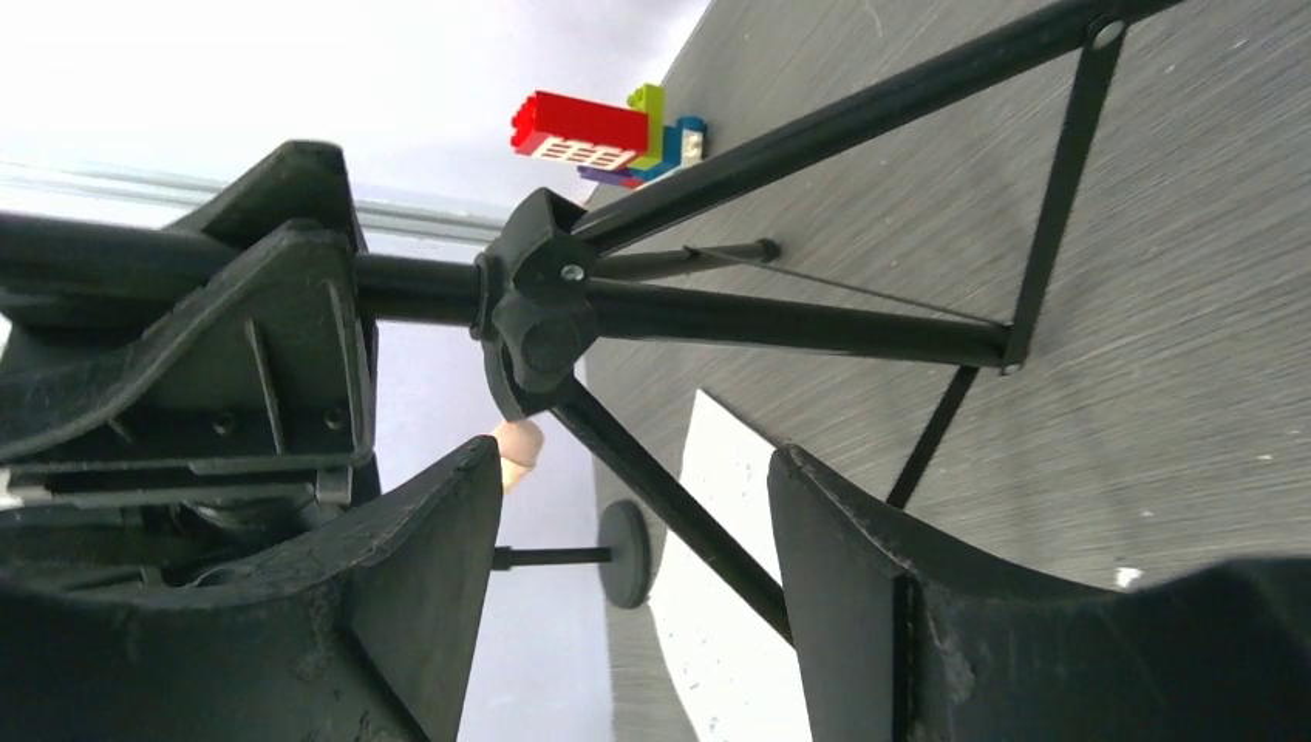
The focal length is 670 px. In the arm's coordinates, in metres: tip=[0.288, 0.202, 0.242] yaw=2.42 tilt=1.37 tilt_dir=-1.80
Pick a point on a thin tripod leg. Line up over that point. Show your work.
Thin tripod leg: pixel (585, 416)
Spot straight below the gripper: (1222, 468)
Error right in the picture ~ -0.051 m
Error up in the picture ~ 0.015 m
Picture right, in the arm's axes = (cos(yaw), sin(yaw)) = (cos(2.42), sin(2.42)) = (-0.751, 0.661)
Picture up, in the arm's axes = (-sin(yaw), cos(yaw)) = (-0.661, -0.751)
Move = error right * picture right + error up * picture up = -0.051 * (-0.751, 0.661) + 0.015 * (-0.661, -0.751) = (0.028, -0.045) m
Target = tip + move = (0.288, 0.202) + (0.028, -0.045) = (0.316, 0.157) m
Distance to move = sqrt(0.028**2 + (-0.045)**2) = 0.053 m
Lined up before the move (within 0.02 m)? 0.053 >= 0.02, so no
